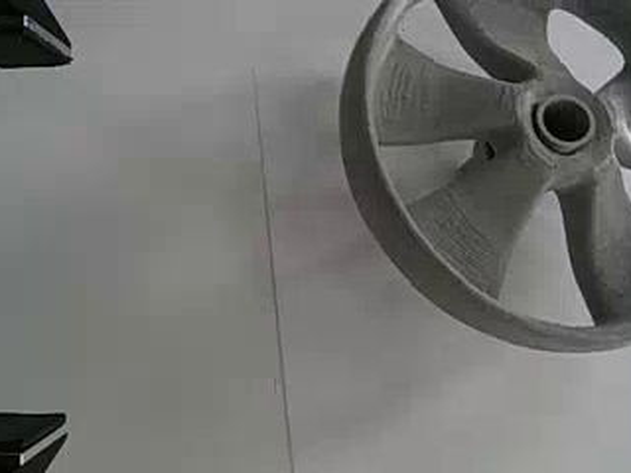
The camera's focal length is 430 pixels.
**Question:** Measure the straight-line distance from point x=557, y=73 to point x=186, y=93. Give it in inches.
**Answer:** 11.7 inches

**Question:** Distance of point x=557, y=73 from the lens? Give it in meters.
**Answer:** 0.296 meters

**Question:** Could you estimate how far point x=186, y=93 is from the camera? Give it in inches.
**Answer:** 15.3 inches

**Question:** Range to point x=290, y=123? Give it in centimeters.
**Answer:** 39.3 centimeters

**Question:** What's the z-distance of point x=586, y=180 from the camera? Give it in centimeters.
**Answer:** 28.8 centimeters

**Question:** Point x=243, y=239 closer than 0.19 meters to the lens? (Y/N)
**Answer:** N

